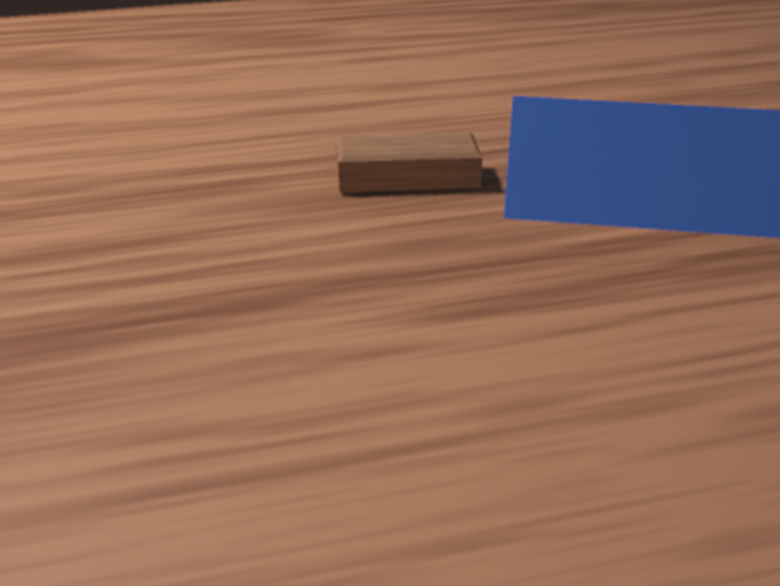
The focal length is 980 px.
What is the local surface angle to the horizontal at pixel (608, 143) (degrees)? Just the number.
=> 12
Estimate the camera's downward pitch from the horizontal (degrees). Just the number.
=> 33
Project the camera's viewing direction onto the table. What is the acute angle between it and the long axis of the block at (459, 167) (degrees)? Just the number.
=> 84
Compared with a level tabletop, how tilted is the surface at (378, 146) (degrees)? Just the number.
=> 0
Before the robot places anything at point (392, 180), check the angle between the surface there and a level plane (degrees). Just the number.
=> 90
